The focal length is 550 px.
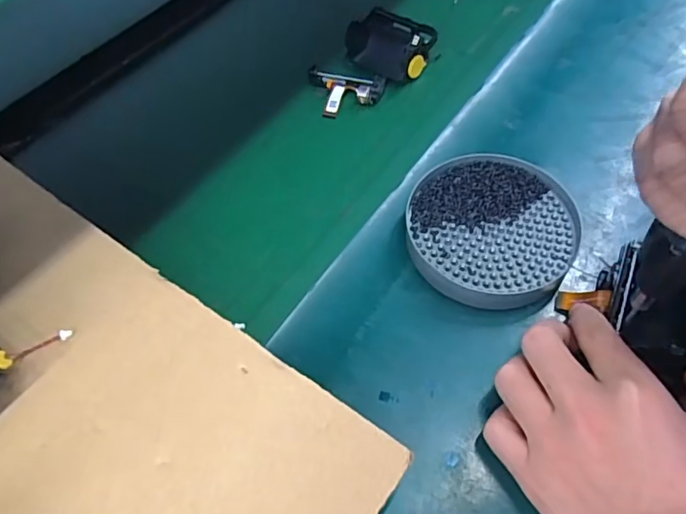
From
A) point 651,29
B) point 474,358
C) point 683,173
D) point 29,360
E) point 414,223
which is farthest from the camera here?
point 651,29

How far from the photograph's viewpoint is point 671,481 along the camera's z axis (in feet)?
0.716

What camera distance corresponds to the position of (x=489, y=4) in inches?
21.13

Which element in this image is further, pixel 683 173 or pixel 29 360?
pixel 29 360

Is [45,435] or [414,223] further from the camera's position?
[414,223]

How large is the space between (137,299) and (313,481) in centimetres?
14.0

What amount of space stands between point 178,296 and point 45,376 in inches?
2.87

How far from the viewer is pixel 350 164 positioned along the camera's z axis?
436 mm

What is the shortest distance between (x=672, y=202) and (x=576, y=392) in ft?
0.320

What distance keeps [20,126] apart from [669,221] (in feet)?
1.593

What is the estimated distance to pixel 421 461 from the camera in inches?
11.56

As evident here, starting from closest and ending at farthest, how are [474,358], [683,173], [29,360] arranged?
[683,173], [29,360], [474,358]

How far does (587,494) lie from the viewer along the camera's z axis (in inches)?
9.25

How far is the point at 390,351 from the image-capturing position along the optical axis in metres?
0.330

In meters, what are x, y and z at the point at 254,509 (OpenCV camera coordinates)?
(-0.037, 0.107, 0.236)

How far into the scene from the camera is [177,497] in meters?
0.244

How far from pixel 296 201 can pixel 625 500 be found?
28.7 centimetres

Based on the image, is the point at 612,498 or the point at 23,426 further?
the point at 23,426

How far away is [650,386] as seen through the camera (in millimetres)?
235

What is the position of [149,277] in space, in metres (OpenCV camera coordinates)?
(-0.107, 0.011, 0.318)

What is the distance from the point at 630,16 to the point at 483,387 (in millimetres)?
406

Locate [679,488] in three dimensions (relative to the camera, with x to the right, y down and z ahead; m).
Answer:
(0.140, 0.096, 0.216)

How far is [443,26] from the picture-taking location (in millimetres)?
508
